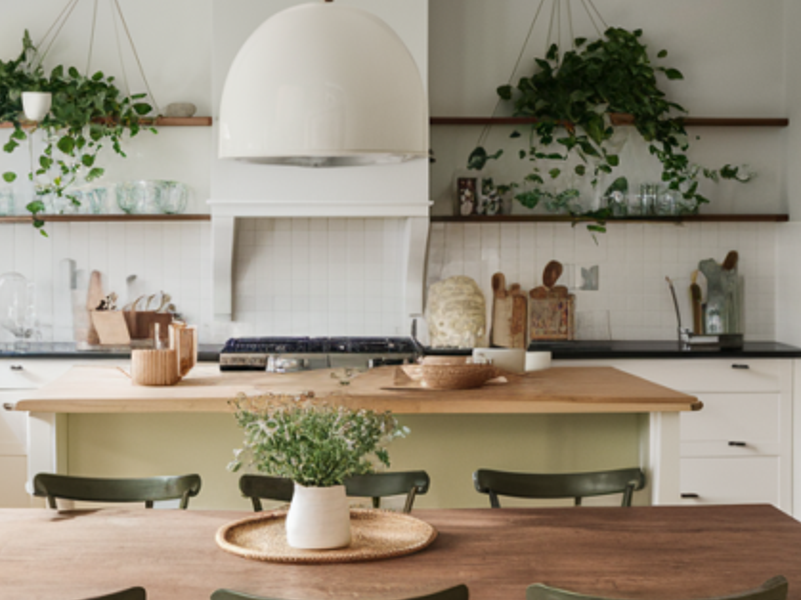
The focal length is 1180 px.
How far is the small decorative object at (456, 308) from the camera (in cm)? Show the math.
Edge pixels: (456, 275), (456, 349)
True span ≈ 33.1 cm
Span in pixels = 349 - 275 = 74 px
Distance from the camera = focal length * true span / span in pixels = 1180 * 33.1 / 74 = 527.8 cm
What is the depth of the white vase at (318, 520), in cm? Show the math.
Edge pixels: (318, 486), (318, 549)
True span ≈ 13.4 cm
Span in pixels = 549 - 486 = 63 px
Distance from the camera = focal length * true span / span in pixels = 1180 * 13.4 / 63 = 251.0 cm
